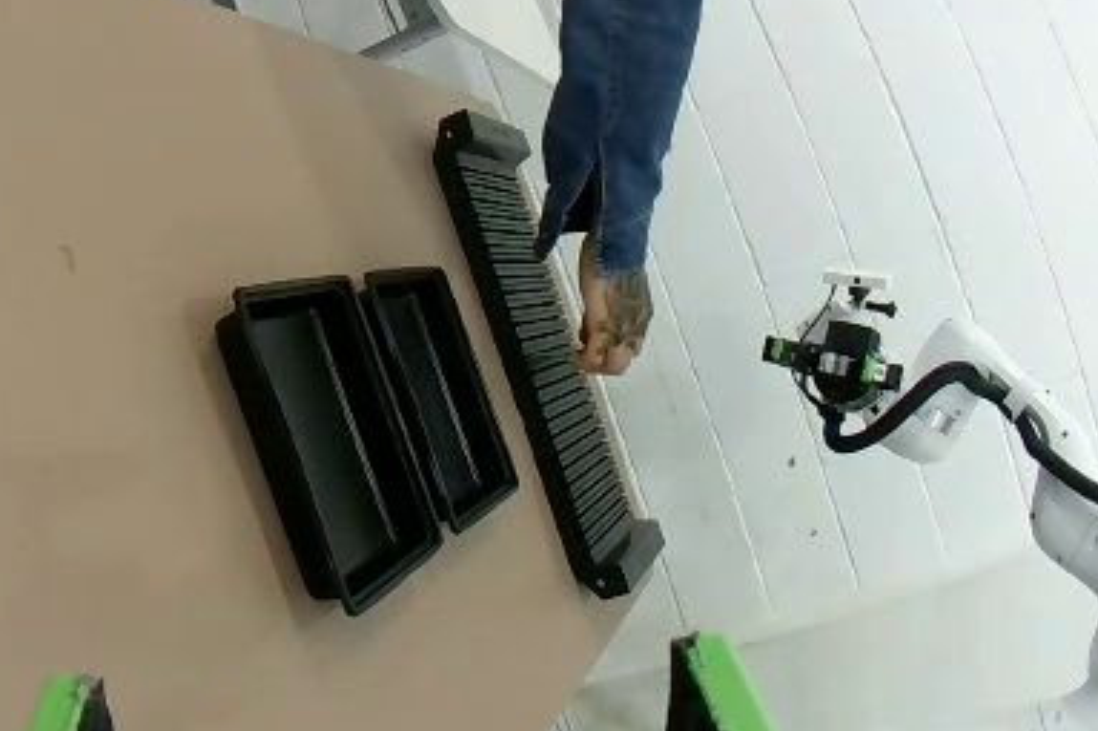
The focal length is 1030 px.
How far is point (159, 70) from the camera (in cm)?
59.4
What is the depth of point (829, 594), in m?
2.007
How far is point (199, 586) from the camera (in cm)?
48.9
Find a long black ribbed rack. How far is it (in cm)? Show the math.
Pixel: (612, 546)
Edge pixels: (465, 114), (629, 588)
Apparent size = √((629 − 465)² + (588 − 114)²) = 502 px
Real size ≈ 47.9 cm
Distance = focal length × real size ÷ apparent size = 1030 × 47.9 ÷ 502 = 98.3 cm
